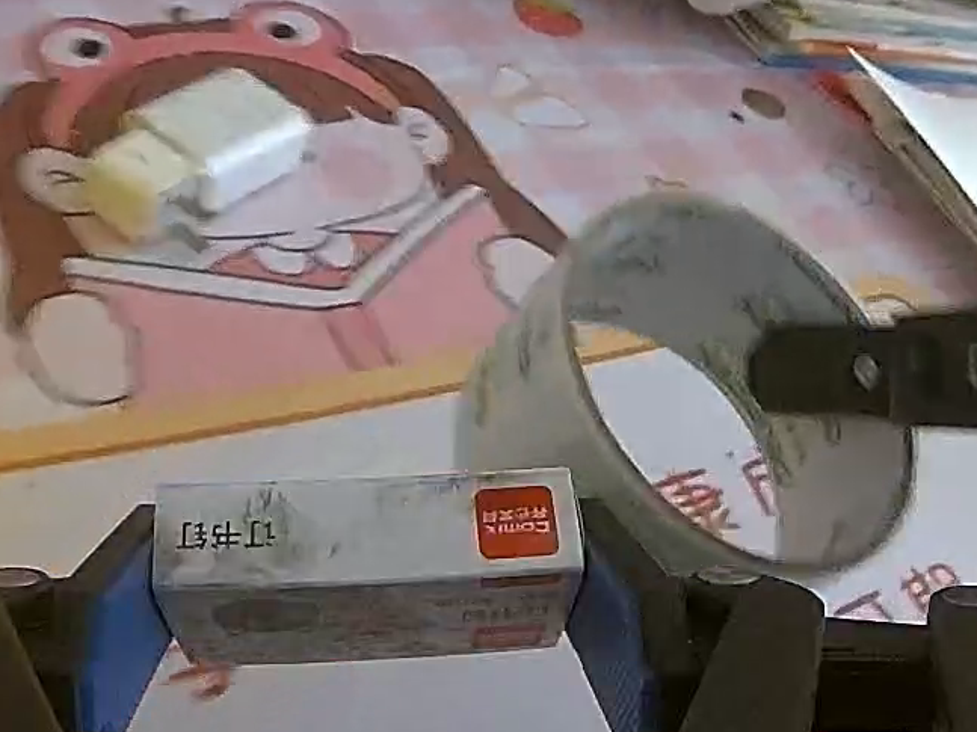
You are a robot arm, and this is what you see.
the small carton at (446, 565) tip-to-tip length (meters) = 0.046
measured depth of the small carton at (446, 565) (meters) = 0.117
